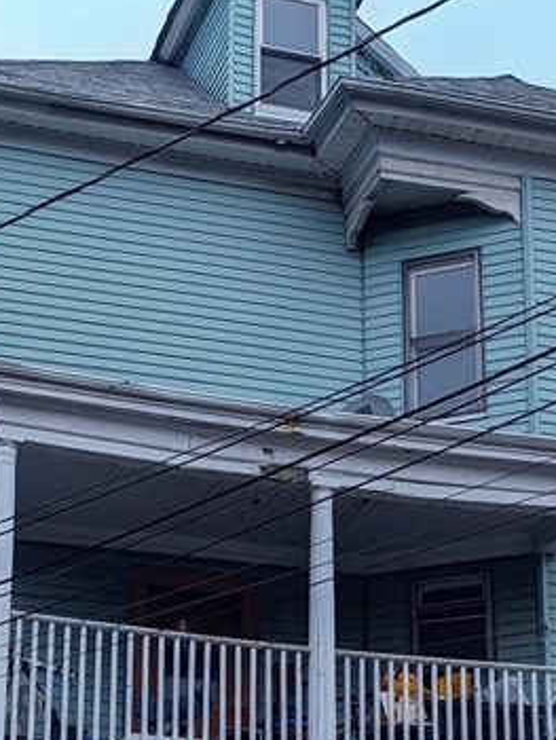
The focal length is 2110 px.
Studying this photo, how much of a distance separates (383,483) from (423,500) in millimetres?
378

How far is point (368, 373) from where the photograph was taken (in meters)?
18.7

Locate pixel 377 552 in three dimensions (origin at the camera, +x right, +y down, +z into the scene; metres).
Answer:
(0.81, 1.49, 17.21)

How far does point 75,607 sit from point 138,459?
86.3 inches

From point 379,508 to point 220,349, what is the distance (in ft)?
9.60

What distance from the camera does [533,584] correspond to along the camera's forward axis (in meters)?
17.3

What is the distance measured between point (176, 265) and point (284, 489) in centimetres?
351

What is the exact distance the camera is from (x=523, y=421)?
17984 mm

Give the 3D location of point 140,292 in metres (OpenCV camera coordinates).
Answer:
(-1.20, -0.67, 18.48)

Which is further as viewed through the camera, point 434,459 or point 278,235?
point 278,235

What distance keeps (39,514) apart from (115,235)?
125 inches

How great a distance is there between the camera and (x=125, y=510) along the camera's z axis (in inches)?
649

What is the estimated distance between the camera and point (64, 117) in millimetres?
18650

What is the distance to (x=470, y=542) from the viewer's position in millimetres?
17135

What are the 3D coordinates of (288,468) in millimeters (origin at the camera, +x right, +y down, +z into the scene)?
(76, 710, 15258)

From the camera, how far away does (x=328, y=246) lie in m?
19.2

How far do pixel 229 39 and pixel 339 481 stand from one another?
6835mm

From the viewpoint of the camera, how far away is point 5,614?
47.6ft

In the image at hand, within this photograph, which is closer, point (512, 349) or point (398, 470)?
point (398, 470)

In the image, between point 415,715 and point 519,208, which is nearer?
point 415,715

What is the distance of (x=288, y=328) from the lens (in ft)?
61.4
